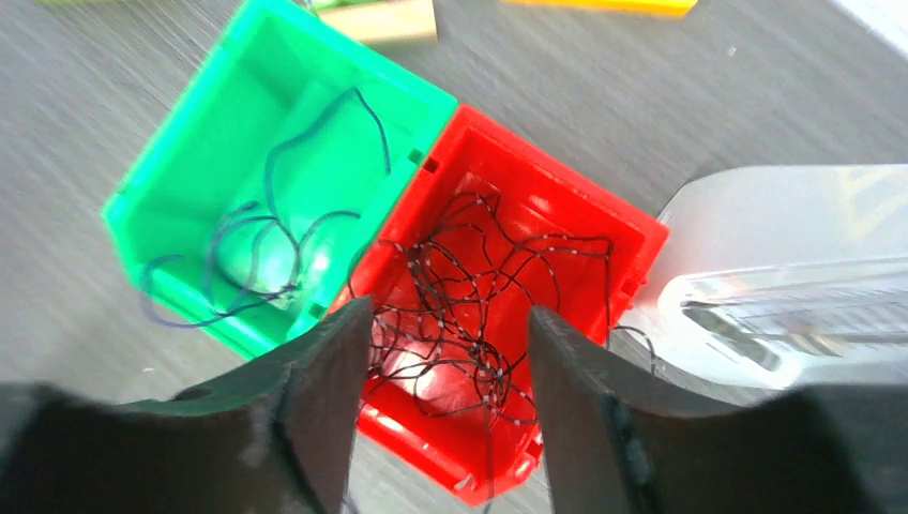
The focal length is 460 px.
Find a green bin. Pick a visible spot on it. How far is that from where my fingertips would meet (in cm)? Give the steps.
Where the fingertips would meet: at (447, 311), depth ≈ 14.9 cm
Green bin: at (291, 85), depth ≈ 28.5 cm
Forward = object depth − fingertip depth = 28.5 − 14.9 = 13.6 cm
Right of the fingertips ≈ -9.9 cm
Down from the fingertips ≈ -12.4 cm
Straight-line distance = √(forward² + right² + down²) = √(13.6² + (-9.9)² + (-12.4)²) = 20.9 cm
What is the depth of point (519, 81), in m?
0.308
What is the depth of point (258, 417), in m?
0.065
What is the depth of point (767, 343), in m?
0.219
